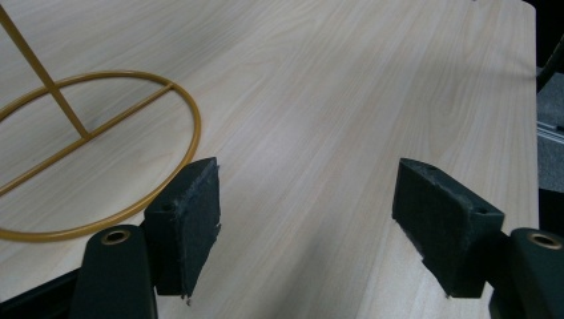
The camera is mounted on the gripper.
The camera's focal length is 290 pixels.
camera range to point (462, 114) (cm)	24.6
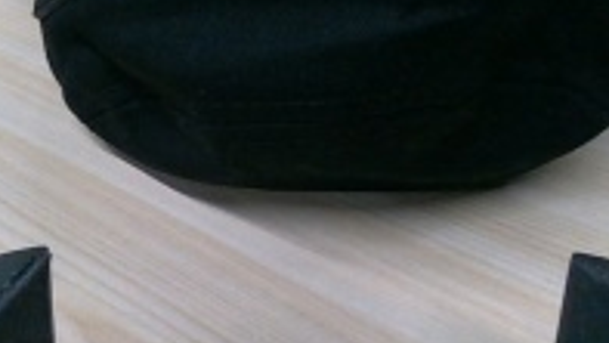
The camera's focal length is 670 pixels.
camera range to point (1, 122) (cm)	21.6
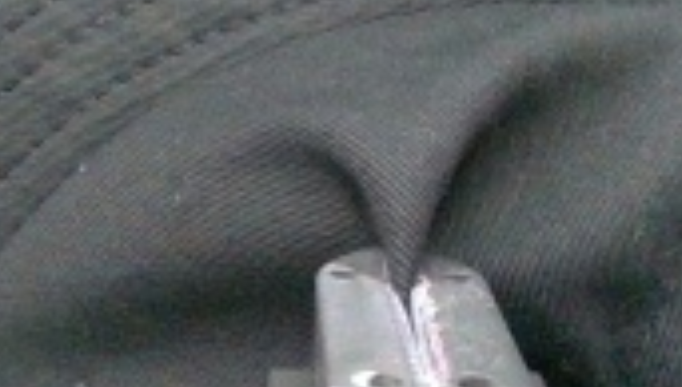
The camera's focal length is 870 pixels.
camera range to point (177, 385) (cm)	10.2
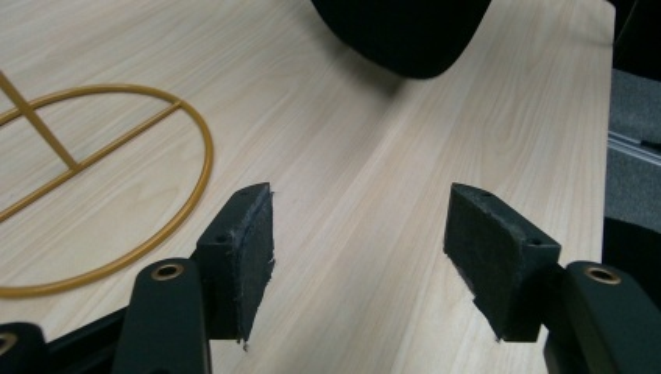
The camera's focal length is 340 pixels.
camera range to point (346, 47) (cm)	30.7
